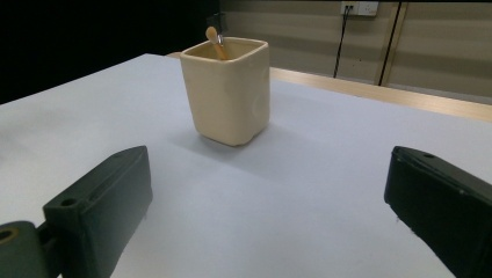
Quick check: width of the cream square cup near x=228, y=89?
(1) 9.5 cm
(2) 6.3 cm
1
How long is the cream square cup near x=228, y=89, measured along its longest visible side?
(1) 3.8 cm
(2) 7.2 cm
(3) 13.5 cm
3
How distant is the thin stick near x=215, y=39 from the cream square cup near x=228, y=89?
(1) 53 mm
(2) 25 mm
1
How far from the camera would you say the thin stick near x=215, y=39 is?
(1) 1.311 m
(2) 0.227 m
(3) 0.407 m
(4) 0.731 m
2
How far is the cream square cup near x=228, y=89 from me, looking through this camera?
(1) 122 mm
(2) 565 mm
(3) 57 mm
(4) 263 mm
4
